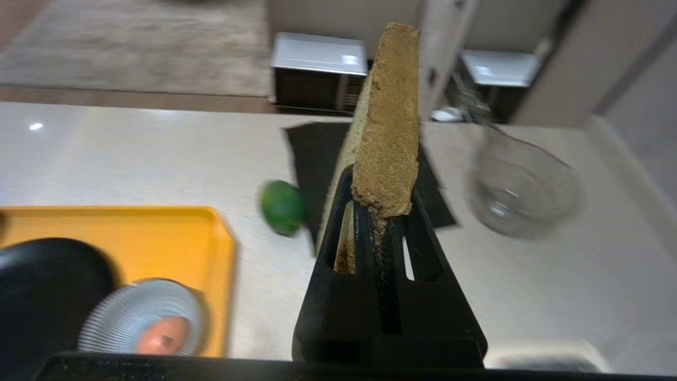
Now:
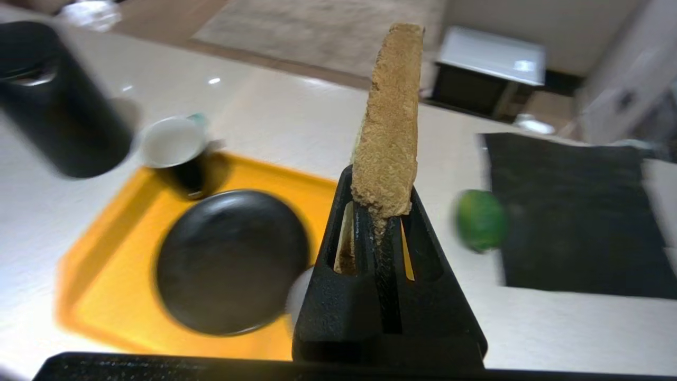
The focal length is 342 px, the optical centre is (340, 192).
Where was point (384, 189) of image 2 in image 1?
moved
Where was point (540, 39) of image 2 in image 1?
[357, 35]
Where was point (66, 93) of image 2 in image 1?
out of view
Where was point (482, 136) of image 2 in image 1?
[284, 130]
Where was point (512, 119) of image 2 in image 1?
[353, 109]
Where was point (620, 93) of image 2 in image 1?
[426, 71]
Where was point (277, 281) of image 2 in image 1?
[81, 327]
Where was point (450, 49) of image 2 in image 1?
[282, 53]
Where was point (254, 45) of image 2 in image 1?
[69, 79]
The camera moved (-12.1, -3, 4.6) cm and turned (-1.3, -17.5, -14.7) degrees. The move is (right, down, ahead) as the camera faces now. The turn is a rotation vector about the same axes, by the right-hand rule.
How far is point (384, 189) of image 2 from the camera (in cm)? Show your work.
Same point in image 1: it moved, so can't triangulate
Depth by eye ≈ 9.3 cm
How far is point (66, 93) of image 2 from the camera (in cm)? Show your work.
Same point in image 1: out of view, so can't triangulate
Depth by eye ≈ 44.0 cm
